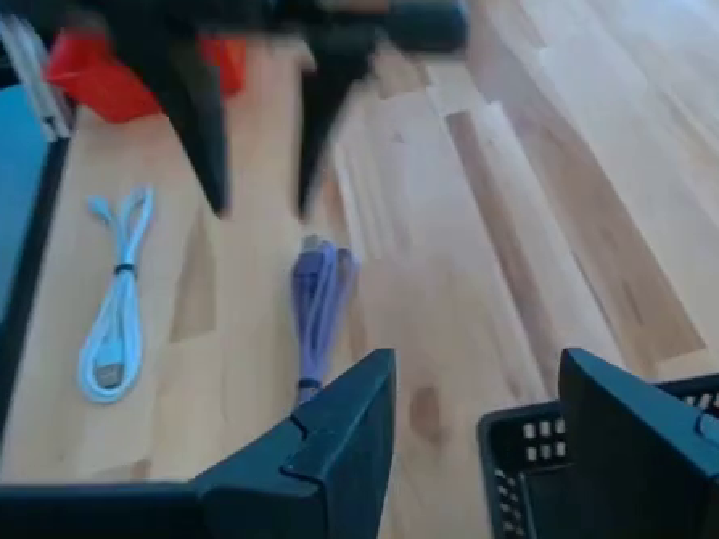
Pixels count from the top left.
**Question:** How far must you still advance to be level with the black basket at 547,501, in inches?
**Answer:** 3.9 inches

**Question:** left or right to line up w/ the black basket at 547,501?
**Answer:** Right

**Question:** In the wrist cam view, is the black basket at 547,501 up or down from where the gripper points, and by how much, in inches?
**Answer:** 5.2 inches down

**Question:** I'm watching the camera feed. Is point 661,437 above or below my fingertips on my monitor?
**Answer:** Below

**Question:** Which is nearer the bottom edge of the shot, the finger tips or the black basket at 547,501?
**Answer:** The black basket at 547,501

